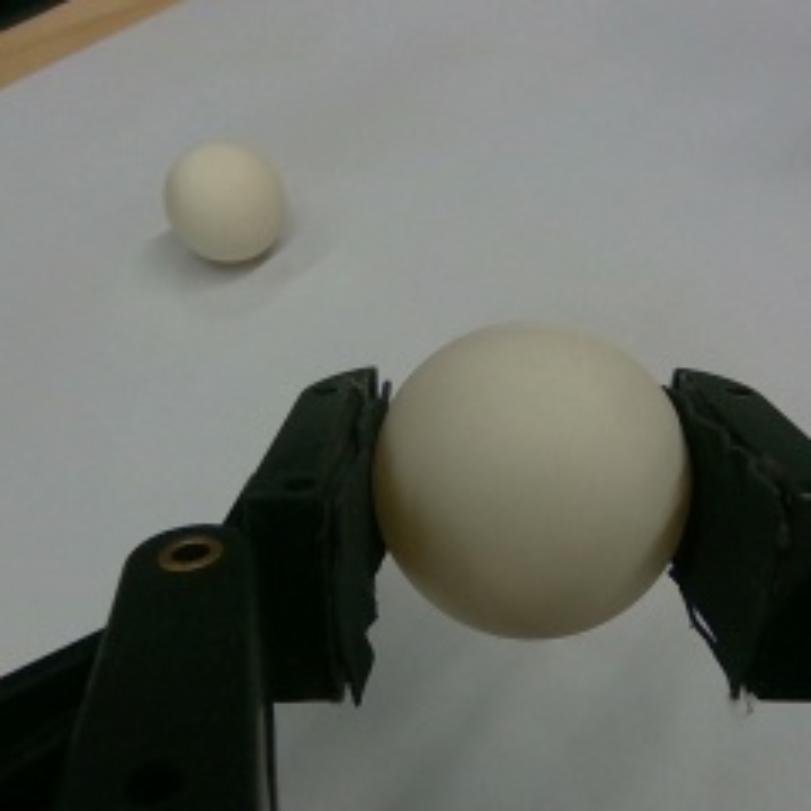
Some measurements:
Query: How wide do my fingers need to spread to hold the white ball seen at (224, 201)? Roughly is fine.
Result: Around 4 centimeters, I'd say.
Query: Tell me the distance between the camera and the white ball seen at (224, 201). Roughly is fine.
Result: Depth: 23 centimeters.
